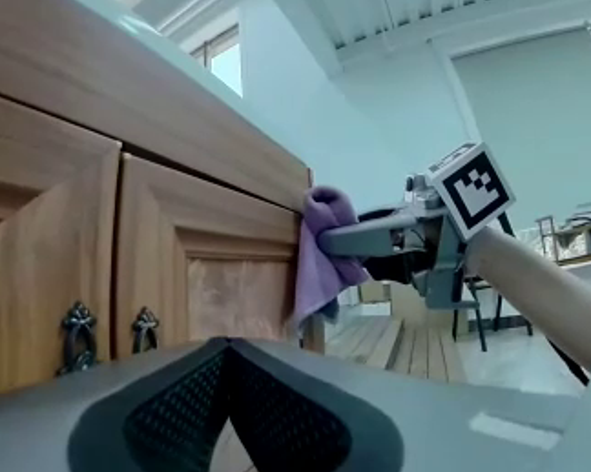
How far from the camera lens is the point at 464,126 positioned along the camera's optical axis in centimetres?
240.6

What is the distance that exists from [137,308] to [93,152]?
8.1 centimetres

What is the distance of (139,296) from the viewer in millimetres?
122

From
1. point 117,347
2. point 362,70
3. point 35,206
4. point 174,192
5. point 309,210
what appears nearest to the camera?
point 35,206

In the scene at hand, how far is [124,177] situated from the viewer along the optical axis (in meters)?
0.118

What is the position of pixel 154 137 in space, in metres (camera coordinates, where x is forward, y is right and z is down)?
(0.138, -0.080, -0.057)

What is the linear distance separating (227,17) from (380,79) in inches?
112.96

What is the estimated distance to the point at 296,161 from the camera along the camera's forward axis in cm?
35.0

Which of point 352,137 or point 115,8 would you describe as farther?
point 352,137

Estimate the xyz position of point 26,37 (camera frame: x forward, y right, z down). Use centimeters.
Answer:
(6.4, -11.3, -8.7)

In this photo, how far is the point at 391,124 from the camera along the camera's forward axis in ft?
8.621

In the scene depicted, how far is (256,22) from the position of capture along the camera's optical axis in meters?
3.191

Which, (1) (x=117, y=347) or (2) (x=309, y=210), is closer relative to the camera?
(1) (x=117, y=347)

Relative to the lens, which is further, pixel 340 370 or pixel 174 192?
pixel 174 192

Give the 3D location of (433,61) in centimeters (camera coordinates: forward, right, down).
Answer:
(248.3, 150.8, -173.0)

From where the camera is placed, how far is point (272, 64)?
3.104 meters

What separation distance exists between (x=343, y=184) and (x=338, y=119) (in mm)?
720

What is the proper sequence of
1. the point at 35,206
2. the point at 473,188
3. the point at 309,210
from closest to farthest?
the point at 35,206, the point at 473,188, the point at 309,210

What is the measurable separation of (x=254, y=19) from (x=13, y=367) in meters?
4.447

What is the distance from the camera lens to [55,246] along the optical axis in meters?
0.084

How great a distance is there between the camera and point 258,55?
124.93 inches

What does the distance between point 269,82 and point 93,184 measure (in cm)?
356.2

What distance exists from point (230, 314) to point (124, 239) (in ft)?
0.354
